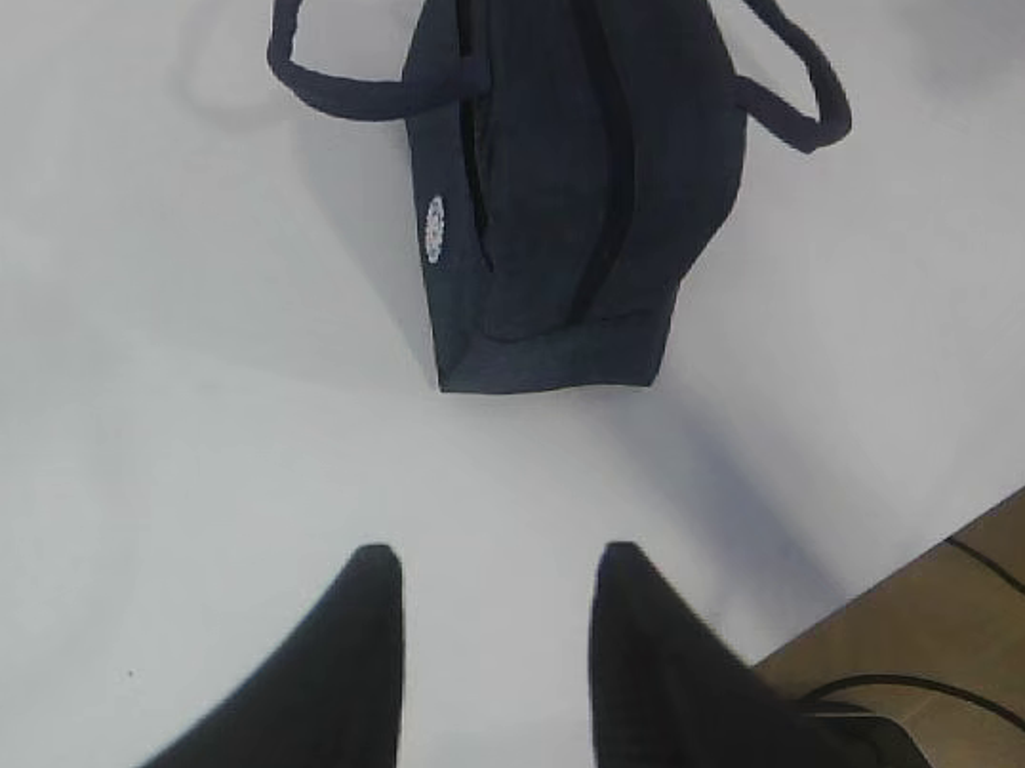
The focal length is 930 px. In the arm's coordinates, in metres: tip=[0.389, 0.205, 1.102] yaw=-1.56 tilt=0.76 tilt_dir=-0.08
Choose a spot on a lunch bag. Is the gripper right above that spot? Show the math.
Lunch bag: at (576, 187)
Spot straight below the gripper: (426, 711)
Gap right in the image ≈ 0.048 m
Gap up in the image ≈ 0.182 m
Image right, in the arm's axes = (cos(yaw), sin(yaw)) = (cos(-1.56), sin(-1.56)) = (0.011, -1.000)
Image up, in the arm's axes = (-sin(yaw), cos(yaw)) = (1.000, 0.011)
Move = gap right × image right + gap up × image up = 0.048 × (0.011, -1.000) + 0.182 × (1.000, 0.011) = (0.183, -0.046) m
New position = tip + move = (0.389, 0.205) + (0.183, -0.046) = (0.572, 0.159) m
Length of the move = √(0.183² + (-0.046)²) = 0.189 m
Lined up (within 0.02 m)? 0.189 ≥ 0.02, so no
